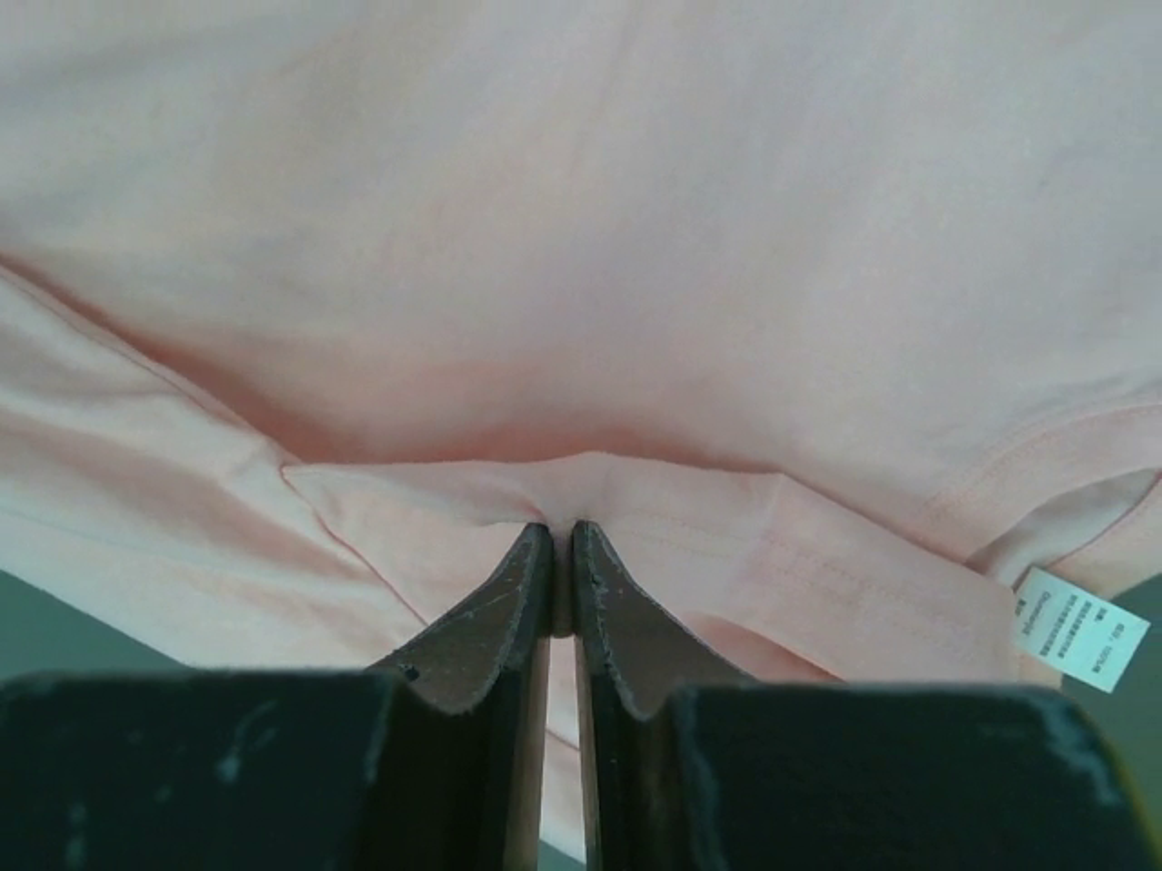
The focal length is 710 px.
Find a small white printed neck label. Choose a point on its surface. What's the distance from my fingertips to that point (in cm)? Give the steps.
Where the fingertips would meet: pixel (563, 538), depth ~ 14.9 cm
Small white printed neck label: pixel (1079, 628), depth ~ 21.0 cm
Forward = object depth - fingertip depth = 21.0 - 14.9 = 6.1 cm
Right of the fingertips ~ 15.3 cm
Down from the fingertips ~ 3.6 cm
Distance = sqrt(forward**2 + right**2 + down**2) = sqrt(6.1**2 + 15.3**2 + 3.6**2) = 16.9 cm
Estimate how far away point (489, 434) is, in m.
0.205
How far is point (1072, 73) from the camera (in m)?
0.190
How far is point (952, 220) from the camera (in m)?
0.197
